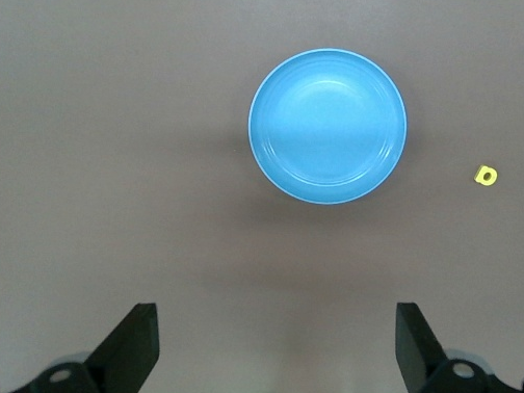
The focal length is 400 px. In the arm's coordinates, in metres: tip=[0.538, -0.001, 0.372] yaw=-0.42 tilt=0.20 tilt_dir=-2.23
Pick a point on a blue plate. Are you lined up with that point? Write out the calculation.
Blue plate: at (326, 112)
Going straight down, the gripper lands at: (309, 126)
Error right in the picture ≈ 0.023 m
Error up in the picture ≈ 0.017 m
Picture right, in the arm's axes = (cos(yaw), sin(yaw)) = (cos(-0.42), sin(-0.42)) = (0.913, -0.408)
Picture up, in the arm's axes = (-sin(yaw), cos(yaw)) = (0.408, 0.913)
Move = error right * picture right + error up * picture up = 0.023 * (0.913, -0.408) + 0.017 * (0.408, 0.913) = (0.028, 0.006) m
Goal = tip + move = (0.538, -0.001) + (0.028, 0.006) = (0.566, 0.005) m
Distance to move = sqrt(0.028^2 + 0.006^2) = 0.029 m
Lined up (within 0.02 m)? 0.029 >= 0.02, so no
